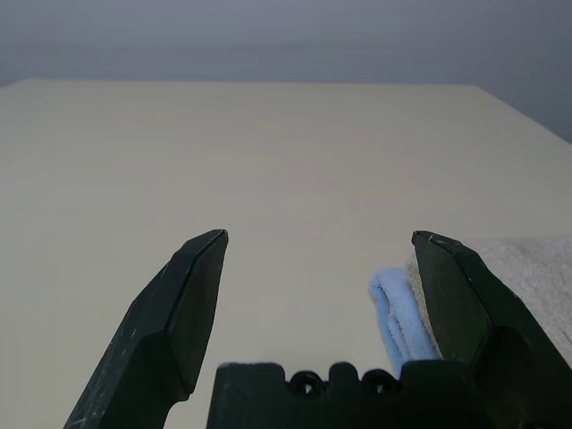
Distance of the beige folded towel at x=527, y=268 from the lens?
around 0.175 m
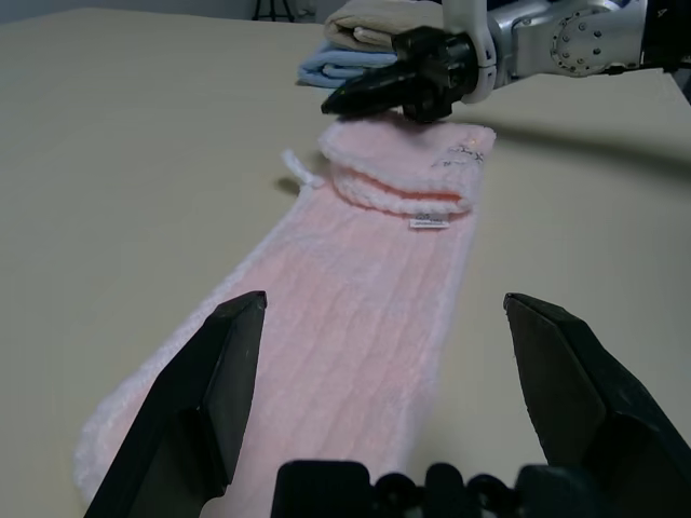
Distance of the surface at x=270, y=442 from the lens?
around 0.168 m
